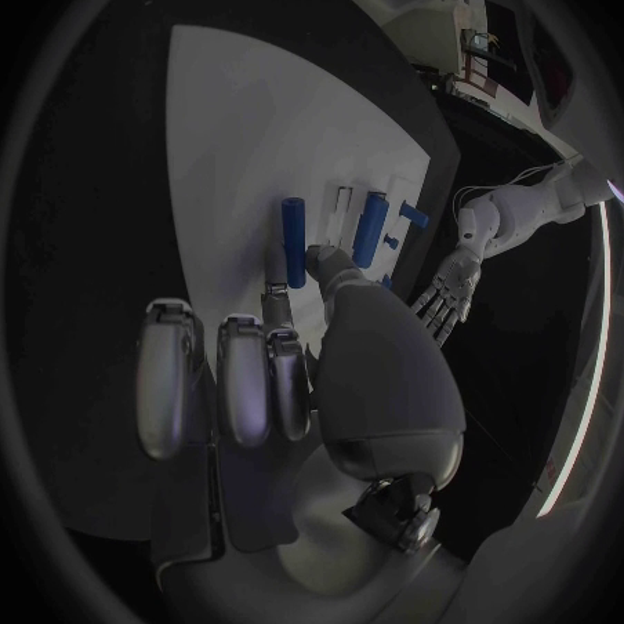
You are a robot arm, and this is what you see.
Input: Camera-to-board near (232, 129) range?
Output: Around 7.4 centimeters.
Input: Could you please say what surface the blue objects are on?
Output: A pale, flat board or panel
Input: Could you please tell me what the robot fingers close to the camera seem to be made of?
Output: They seem to be made of smooth grey metal or hard plastic.
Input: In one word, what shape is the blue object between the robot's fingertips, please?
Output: Cylindrical
